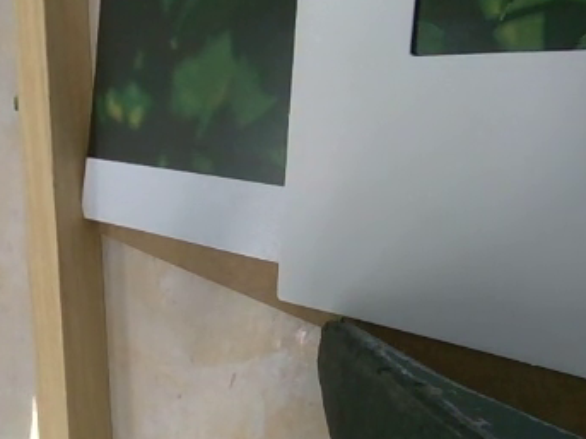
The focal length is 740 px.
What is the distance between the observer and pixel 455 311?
0.140 meters

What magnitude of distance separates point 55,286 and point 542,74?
0.126 meters

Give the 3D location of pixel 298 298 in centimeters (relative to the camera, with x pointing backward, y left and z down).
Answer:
(-16.1, 0.0, 1.7)

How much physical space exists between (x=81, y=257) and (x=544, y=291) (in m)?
0.117

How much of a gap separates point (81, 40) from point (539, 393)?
0.457 feet

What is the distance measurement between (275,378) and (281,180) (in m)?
0.044

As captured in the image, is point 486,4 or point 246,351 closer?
point 486,4

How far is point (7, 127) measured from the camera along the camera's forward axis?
226 mm

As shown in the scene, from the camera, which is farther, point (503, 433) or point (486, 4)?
point (486, 4)

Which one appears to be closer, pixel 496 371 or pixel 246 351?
pixel 496 371

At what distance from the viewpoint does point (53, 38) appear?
7.50 inches

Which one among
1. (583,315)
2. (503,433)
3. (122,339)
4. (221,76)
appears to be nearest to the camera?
(503,433)

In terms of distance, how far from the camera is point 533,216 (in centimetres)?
13.2

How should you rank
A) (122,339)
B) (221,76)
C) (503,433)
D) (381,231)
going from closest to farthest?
(503,433)
(381,231)
(221,76)
(122,339)

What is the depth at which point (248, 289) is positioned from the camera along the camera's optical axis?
0.556 feet

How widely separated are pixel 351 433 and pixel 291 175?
54 mm

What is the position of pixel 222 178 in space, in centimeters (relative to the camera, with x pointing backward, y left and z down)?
(-17.1, 1.7, -0.9)

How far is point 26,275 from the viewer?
22.4 centimetres

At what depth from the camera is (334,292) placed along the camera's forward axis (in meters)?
0.155

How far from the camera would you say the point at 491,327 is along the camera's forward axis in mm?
137

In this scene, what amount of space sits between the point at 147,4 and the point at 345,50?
0.060 m

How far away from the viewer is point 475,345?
0.139m

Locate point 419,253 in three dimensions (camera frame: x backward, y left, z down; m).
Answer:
(-0.144, -0.022, 0.006)
